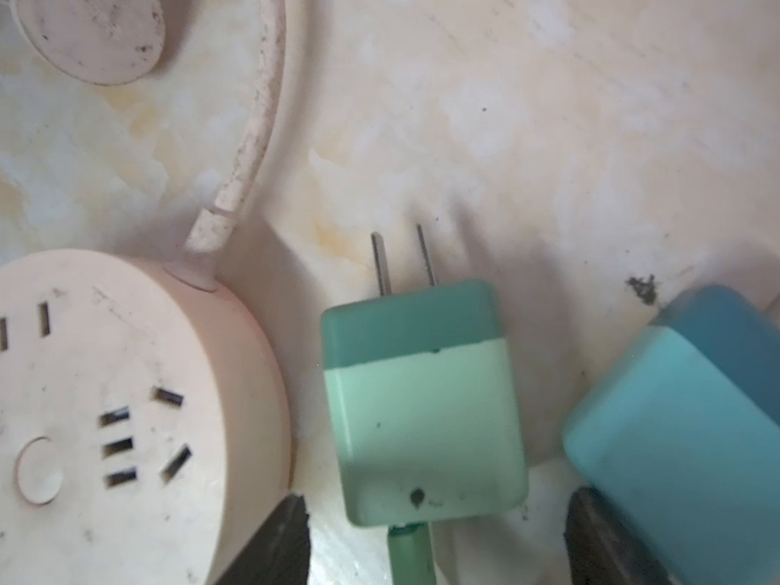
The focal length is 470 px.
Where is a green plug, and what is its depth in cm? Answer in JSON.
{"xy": [423, 417], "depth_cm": 9.8}
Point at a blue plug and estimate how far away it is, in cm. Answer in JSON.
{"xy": [721, 453], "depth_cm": 8.8}
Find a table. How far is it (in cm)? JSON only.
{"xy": [655, 69], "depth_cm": 12.6}
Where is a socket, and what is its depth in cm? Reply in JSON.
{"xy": [77, 467], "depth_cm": 10.9}
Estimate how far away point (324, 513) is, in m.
0.12
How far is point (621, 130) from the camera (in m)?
0.12
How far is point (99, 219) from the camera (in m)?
0.15
